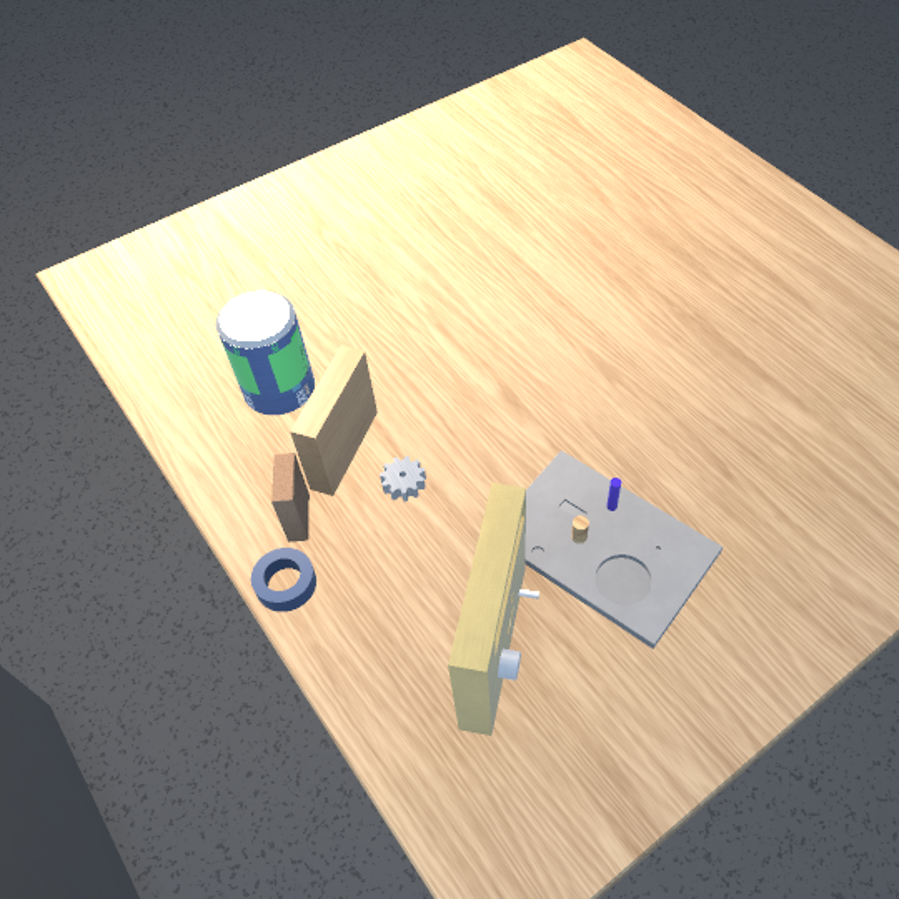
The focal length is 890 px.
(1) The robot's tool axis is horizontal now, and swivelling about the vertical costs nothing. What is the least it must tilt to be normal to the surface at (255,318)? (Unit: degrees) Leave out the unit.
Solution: 90
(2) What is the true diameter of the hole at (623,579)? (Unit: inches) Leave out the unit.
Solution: 2.0
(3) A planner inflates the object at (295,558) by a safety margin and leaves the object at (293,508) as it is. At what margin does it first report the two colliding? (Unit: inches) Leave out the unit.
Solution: 0.6
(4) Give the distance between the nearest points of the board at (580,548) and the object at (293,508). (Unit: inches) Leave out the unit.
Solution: 6.5
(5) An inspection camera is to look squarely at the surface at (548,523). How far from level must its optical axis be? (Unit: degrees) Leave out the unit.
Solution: 90
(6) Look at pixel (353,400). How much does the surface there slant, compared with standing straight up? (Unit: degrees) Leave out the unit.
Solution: 0
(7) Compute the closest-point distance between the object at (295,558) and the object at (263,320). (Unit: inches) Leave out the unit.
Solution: 6.5
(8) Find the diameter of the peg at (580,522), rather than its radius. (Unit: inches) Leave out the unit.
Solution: 0.6
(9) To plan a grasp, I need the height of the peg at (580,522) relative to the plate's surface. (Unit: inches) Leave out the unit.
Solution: 1.0
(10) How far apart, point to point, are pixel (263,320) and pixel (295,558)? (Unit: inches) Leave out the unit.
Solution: 8.9
